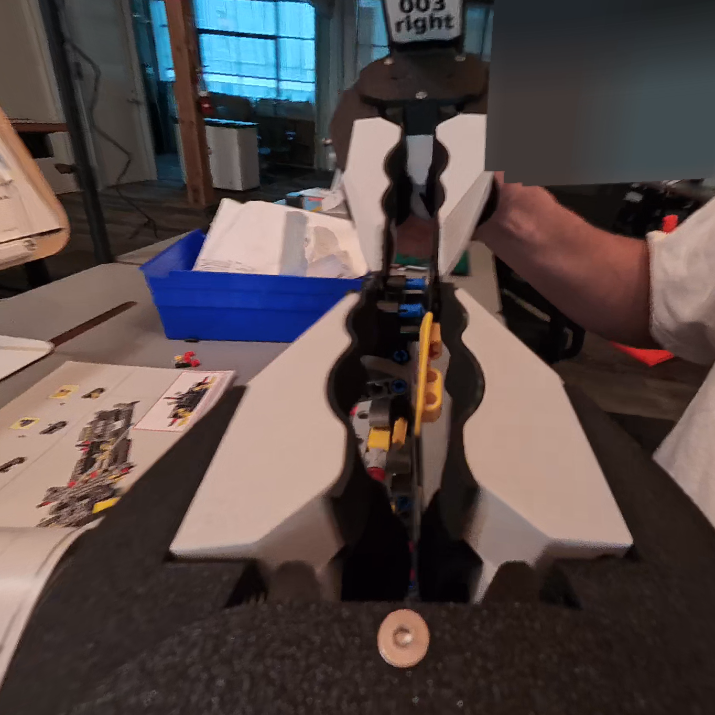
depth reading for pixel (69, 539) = 285 mm
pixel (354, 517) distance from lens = 75 mm
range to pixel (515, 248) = 345 mm
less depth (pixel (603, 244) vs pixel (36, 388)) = pixel (603, 244)
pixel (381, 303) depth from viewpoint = 148 mm
